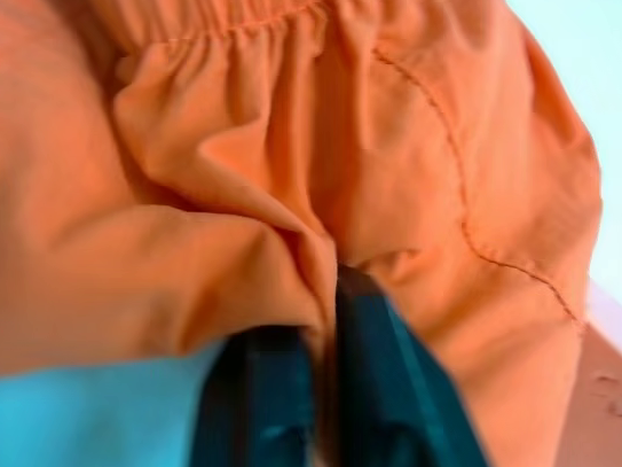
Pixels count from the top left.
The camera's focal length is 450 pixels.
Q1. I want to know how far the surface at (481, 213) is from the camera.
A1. about 10 cm

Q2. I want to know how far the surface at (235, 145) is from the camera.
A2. about 8 cm

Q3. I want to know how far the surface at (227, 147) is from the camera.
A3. about 8 cm

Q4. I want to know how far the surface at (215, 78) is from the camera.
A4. about 8 cm

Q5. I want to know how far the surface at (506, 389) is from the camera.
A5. about 10 cm

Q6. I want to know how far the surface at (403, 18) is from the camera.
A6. about 9 cm

